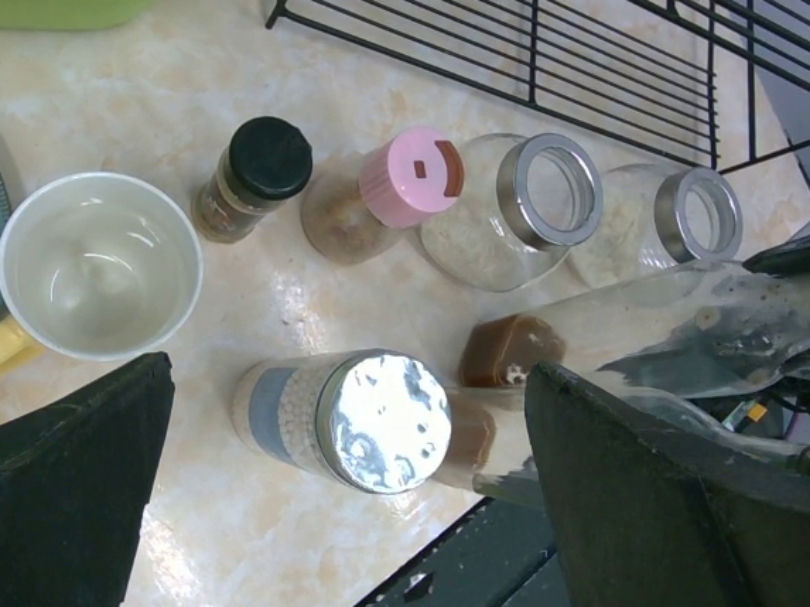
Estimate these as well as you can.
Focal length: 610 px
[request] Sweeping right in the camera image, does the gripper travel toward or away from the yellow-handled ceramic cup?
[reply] away from
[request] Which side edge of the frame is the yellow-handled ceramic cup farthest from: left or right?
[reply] right
